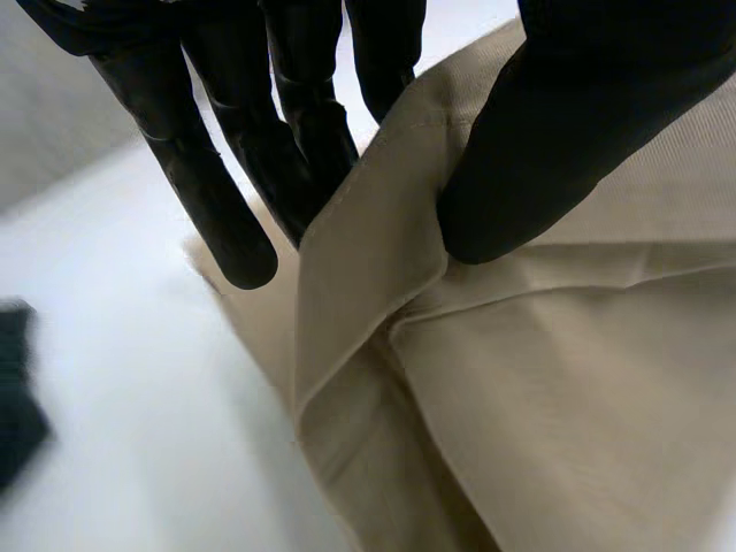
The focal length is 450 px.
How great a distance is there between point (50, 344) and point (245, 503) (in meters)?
0.193

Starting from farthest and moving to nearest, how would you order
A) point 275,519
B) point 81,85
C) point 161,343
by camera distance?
point 81,85
point 161,343
point 275,519

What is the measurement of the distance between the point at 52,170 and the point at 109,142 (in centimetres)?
7.5

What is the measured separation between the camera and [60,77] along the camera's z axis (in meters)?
0.518

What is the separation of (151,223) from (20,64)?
1.006ft

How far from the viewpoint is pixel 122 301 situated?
30.7 cm

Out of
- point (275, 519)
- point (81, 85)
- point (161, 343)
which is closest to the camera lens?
point (275, 519)

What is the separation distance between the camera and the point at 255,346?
252 millimetres

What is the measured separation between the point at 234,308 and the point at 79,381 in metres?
0.100

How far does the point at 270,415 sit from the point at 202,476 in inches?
1.58

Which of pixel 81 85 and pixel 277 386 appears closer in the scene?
pixel 277 386

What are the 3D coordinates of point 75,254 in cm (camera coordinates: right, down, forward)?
(-24.1, -2.1, 36.8)

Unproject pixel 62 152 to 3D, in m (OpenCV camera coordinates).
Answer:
(-0.375, -0.156, 0.547)

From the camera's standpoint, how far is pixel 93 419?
246 millimetres

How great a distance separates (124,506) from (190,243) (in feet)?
0.595

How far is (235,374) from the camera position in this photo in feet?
0.794

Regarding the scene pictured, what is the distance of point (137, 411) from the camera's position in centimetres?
24.2

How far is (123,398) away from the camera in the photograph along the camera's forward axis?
250mm

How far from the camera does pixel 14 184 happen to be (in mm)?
532

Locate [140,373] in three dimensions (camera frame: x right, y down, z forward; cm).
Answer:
(-13.2, 5.4, 25.9)

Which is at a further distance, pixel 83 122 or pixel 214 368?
pixel 83 122

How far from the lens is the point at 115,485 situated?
0.216 meters

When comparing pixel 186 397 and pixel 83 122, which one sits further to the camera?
pixel 83 122
